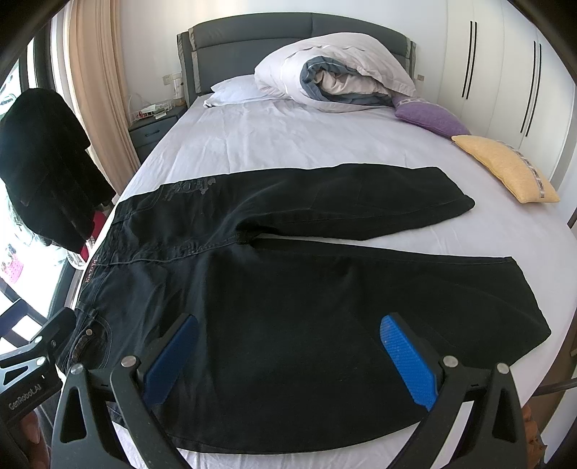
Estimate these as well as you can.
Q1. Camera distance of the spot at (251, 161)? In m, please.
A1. 0.489

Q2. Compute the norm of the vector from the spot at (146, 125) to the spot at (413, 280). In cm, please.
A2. 181.1

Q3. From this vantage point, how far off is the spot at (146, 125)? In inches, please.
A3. 47.2

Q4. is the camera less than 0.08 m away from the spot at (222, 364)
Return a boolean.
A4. False

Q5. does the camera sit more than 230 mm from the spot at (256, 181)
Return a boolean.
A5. True

